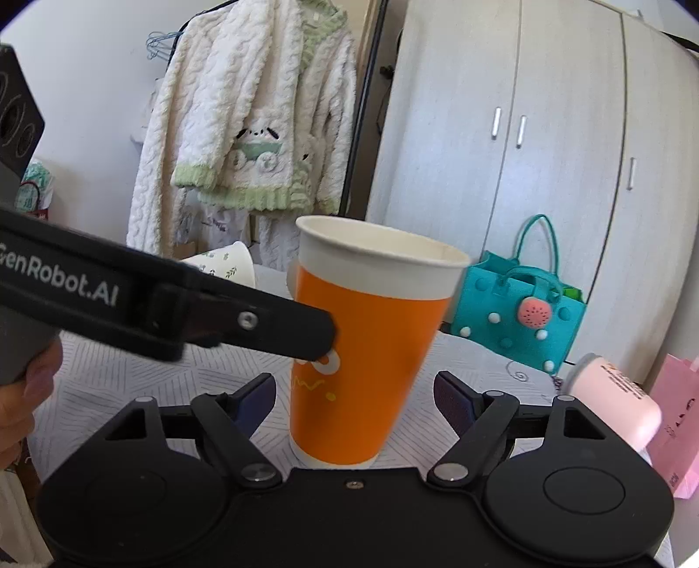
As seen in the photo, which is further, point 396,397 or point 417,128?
point 417,128

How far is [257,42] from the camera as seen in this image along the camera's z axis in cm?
50.6

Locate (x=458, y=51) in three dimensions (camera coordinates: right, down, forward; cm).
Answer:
(31.0, -72.4, 68.6)

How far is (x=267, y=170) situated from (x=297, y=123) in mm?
160

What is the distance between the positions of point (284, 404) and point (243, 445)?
162 millimetres

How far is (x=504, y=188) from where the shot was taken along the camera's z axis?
766mm

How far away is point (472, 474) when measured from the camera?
0.054m

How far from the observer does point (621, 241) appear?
669 millimetres

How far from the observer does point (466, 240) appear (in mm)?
841

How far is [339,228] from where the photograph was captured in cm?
14.9

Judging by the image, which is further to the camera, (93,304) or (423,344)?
(423,344)

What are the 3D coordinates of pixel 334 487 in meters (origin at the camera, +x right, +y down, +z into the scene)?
(-0.003, 0.034, 0.053)

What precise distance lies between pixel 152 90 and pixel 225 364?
1.384 m

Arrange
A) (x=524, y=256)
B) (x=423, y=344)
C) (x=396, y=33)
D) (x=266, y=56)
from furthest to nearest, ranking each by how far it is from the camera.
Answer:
(x=396, y=33)
(x=524, y=256)
(x=266, y=56)
(x=423, y=344)

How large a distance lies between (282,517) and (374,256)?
0.082 m

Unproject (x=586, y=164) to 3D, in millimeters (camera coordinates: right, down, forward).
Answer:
(643, -380, 656)

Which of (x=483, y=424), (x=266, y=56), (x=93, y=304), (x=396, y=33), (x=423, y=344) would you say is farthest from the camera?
(x=396, y=33)

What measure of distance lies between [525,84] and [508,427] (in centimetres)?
97.1

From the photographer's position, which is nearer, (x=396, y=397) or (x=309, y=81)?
(x=396, y=397)

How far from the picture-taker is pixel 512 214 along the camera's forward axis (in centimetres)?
77.6

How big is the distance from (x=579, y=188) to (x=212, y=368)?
93.1 centimetres

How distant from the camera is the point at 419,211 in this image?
34.24 inches

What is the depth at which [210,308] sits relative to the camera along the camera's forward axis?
0.231 feet
